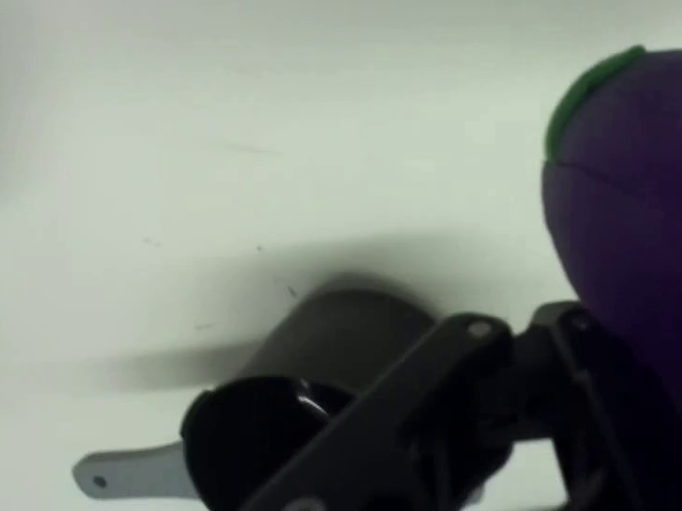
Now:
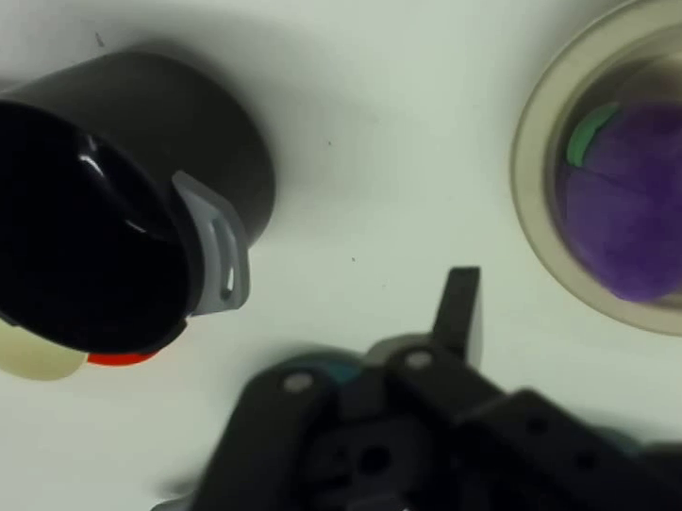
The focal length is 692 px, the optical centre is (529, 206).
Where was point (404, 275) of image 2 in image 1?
hidden
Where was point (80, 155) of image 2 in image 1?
[298, 396]
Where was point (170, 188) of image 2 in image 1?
hidden
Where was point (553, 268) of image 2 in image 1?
out of view
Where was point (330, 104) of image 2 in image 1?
[496, 284]
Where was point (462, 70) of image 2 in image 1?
hidden
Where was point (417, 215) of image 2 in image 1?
hidden
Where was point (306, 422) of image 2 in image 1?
on the gripper
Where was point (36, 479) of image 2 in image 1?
out of view
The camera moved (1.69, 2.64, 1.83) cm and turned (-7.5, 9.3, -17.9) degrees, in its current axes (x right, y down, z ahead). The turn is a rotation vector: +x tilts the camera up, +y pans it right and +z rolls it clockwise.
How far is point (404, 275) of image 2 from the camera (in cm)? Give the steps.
Match in image 1: hidden, so can't triangulate
Estimated depth ≈ 36.7 cm
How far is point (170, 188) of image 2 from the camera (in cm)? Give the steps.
Match in image 1: hidden, so can't triangulate
Estimated depth ≈ 25.6 cm
